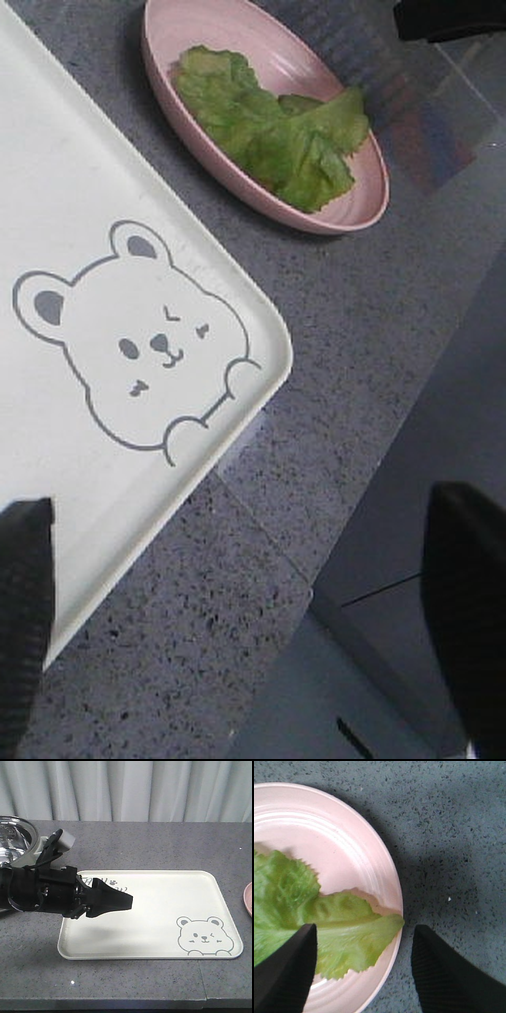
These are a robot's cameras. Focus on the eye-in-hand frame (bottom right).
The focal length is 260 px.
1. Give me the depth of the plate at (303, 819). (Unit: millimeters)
213 mm from the camera.
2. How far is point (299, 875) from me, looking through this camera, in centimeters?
Close to 21.6 cm.
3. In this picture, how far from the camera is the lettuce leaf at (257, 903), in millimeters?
Depth: 201 mm.
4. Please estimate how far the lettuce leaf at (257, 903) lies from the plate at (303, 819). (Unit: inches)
They're about 3.0 in apart.
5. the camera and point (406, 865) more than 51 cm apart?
no
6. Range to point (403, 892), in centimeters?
It's roughly 22.5 cm from the lens.
